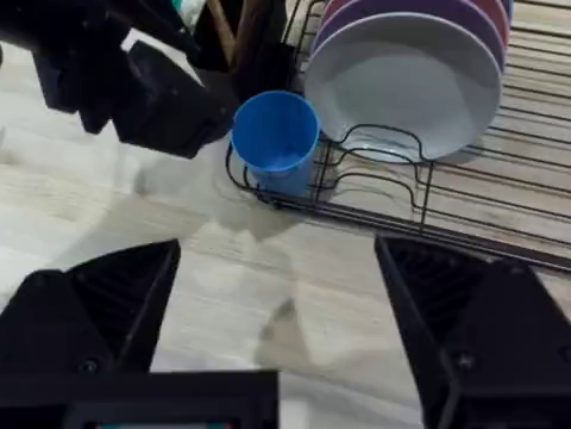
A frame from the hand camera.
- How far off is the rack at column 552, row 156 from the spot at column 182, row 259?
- 0.410 meters
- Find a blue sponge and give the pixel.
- This photo doesn't show any blue sponge.
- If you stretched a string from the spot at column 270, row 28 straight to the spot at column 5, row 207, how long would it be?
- 0.363 meters
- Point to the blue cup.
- column 275, row 137
